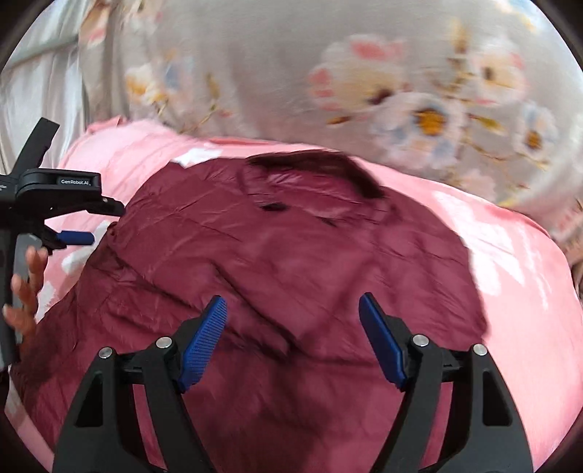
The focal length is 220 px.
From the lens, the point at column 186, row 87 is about 0.396 m away.
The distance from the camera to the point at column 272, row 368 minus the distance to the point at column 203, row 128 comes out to -0.314 m.
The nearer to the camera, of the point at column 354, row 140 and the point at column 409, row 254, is the point at column 409, row 254.
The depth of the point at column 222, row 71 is 0.353 m.
